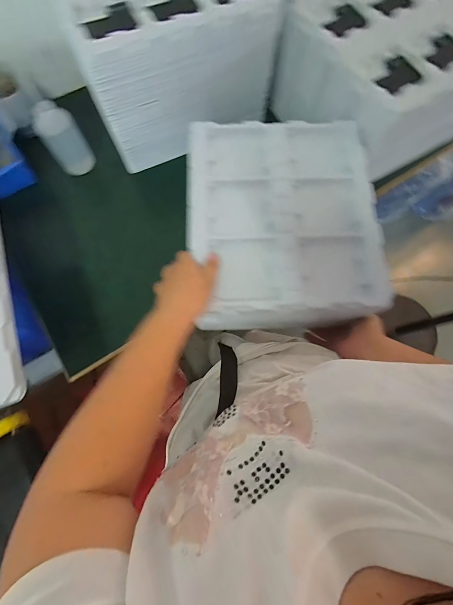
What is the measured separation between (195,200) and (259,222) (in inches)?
4.11

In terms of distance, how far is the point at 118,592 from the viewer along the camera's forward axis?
142 millimetres

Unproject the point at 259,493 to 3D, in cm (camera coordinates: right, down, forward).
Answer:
(2.1, 12.4, 17.8)

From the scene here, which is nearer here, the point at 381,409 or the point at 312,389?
the point at 381,409

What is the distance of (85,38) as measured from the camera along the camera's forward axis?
1.291 feet

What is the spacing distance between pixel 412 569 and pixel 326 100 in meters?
0.62

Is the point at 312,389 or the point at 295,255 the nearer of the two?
the point at 312,389

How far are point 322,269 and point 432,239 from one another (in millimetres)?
1406

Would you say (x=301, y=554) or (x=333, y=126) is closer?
(x=301, y=554)

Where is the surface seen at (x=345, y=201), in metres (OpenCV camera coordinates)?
(0.178, -0.152, 0.411)

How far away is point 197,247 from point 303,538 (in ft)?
1.10

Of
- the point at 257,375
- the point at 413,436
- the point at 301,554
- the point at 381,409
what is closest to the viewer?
the point at 301,554

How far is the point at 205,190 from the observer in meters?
0.43

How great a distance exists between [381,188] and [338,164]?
0.51 metres

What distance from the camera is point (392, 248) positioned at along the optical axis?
1593 millimetres

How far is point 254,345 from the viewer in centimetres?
43.6

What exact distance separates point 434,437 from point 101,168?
677mm

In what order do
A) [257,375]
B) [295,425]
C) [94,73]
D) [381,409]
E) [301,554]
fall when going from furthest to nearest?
[94,73] > [257,375] > [295,425] > [381,409] > [301,554]

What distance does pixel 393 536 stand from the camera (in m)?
0.13

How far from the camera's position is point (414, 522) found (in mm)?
129

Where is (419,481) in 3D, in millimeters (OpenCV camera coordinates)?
(104, 96, 148)

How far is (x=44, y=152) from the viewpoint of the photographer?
54.5 centimetres

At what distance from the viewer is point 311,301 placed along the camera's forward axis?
0.38 meters
